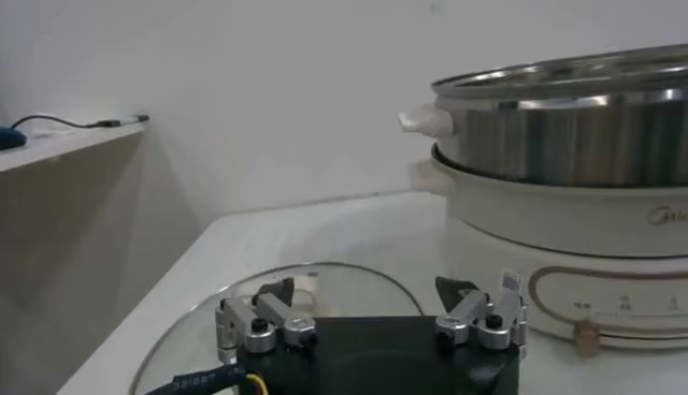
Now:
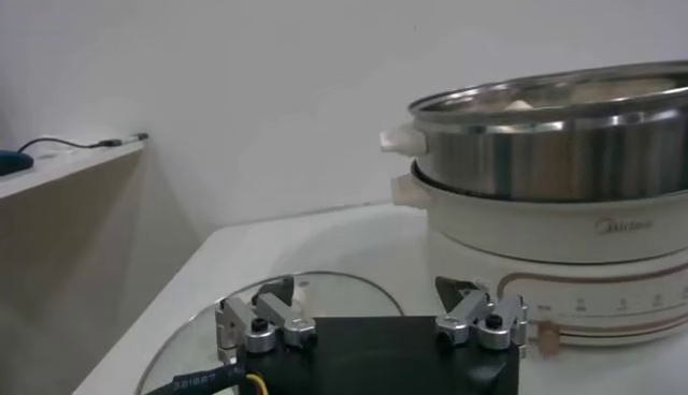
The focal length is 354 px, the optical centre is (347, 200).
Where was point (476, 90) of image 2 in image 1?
[504, 72]
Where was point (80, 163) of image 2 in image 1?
[76, 143]
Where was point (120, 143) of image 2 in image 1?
[119, 124]
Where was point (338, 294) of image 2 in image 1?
[348, 286]
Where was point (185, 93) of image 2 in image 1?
[188, 73]
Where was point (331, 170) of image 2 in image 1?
[340, 157]
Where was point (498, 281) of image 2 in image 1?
[529, 275]
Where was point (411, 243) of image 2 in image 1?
[424, 234]
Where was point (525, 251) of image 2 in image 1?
[563, 242]
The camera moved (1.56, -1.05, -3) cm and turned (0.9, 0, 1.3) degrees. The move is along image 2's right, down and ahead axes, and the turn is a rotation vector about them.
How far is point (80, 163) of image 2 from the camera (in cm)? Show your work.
In image 1: (76, 143)
Lens distortion: small
With the camera's turn undone = (76, 143) rotated by (-0.9, 0, -1.3) degrees = (75, 155)
Parallax in y = 155 - 163 = -8 px, too small to triangulate
Estimated depth ≈ 54.8 cm
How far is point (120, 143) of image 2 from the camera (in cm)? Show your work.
In image 1: (119, 124)
Lens distortion: small
With the camera's turn undone = (119, 124) rotated by (-0.9, 0, -1.3) degrees = (118, 135)
Parallax in y = 135 - 143 = -8 px, too small to triangulate
Estimated depth ≈ 65.6 cm
